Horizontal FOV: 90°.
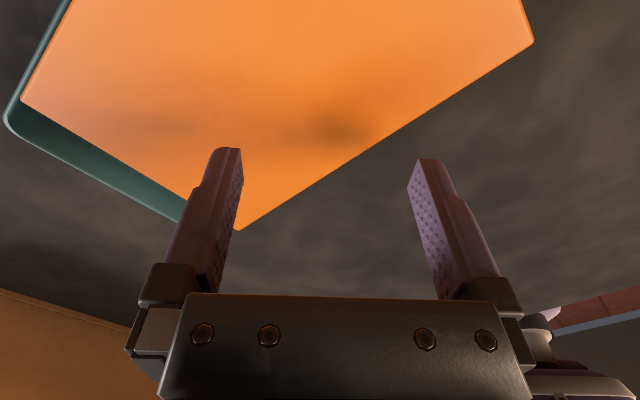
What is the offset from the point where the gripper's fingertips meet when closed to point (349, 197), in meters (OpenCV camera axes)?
(0.018, 0.011, 0.108)

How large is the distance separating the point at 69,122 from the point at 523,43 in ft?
0.611

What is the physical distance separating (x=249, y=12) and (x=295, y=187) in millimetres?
83

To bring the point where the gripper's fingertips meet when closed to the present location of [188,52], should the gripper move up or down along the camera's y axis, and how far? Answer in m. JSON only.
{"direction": "up", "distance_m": 0.042}

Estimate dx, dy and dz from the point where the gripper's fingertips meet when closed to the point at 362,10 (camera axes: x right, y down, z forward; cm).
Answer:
(1.1, -5.2, -2.1)

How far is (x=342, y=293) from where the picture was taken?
0.345 m

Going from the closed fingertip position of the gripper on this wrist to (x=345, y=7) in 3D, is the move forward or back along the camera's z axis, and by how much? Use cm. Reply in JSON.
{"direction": "back", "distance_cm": 2.2}

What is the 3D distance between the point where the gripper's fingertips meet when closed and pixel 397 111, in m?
0.039

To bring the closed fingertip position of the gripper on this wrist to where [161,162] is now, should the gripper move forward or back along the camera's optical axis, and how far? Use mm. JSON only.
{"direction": "forward", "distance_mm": 26}

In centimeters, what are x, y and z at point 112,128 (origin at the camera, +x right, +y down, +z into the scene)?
(-9.2, -3.2, 14.1)

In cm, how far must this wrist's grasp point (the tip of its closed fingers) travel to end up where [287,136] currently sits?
2.9

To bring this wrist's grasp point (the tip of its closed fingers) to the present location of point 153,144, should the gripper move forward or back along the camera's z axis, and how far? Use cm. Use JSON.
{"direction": "forward", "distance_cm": 1.8}

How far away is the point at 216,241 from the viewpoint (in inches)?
3.63

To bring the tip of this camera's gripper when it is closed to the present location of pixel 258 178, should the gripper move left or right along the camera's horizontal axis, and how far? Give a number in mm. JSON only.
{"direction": "left", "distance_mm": 35}

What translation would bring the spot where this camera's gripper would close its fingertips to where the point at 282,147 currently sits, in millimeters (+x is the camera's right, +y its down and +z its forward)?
(-21, -12, 20)

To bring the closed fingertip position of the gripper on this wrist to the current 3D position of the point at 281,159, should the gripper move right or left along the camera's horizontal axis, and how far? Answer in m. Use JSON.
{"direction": "left", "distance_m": 0.022}

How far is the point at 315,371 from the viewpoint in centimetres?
5.9

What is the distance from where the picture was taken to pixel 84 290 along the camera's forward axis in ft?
1.105

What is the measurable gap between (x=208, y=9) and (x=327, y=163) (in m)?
0.079

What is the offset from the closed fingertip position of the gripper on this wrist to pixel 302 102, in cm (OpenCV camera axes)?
(-1.1, -2.8, 0.3)
